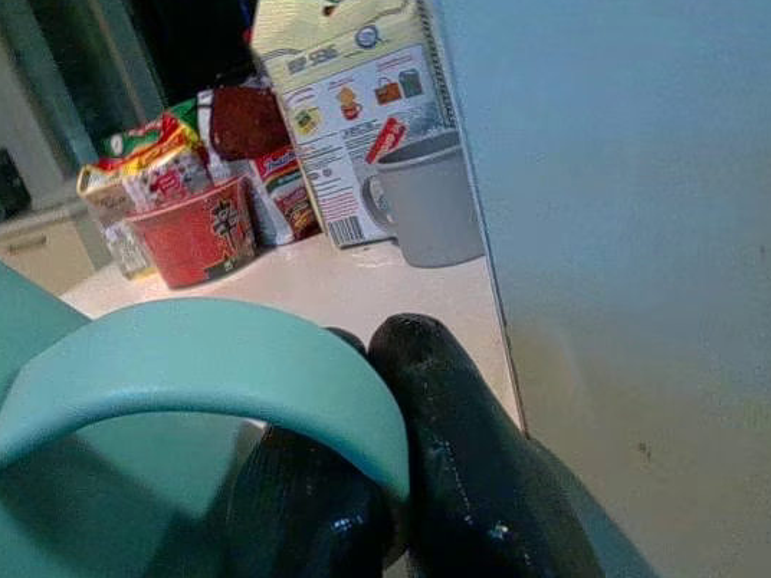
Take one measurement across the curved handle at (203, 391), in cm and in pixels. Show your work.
Physical span: about 4.6 cm
Endpoints: (17, 376), (397, 408)
Span in the image = sqrt((397 - 17)^2 + (408 - 376)^2) = 381 px
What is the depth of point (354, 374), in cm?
6.7
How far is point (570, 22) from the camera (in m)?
0.10
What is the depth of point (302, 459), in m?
0.06
